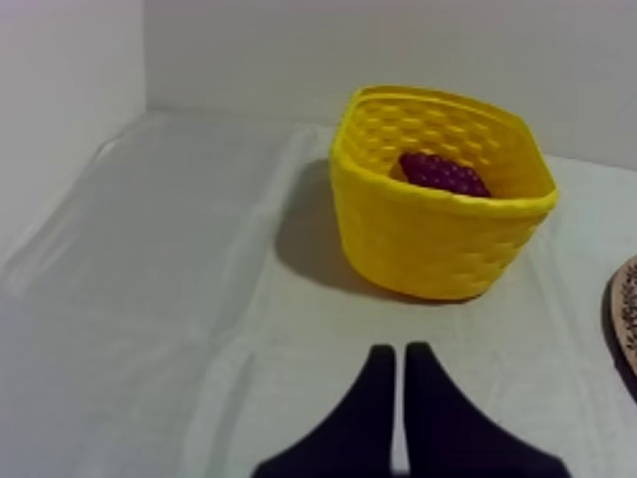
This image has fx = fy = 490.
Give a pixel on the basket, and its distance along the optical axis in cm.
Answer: (439, 216), 35.6 centimetres
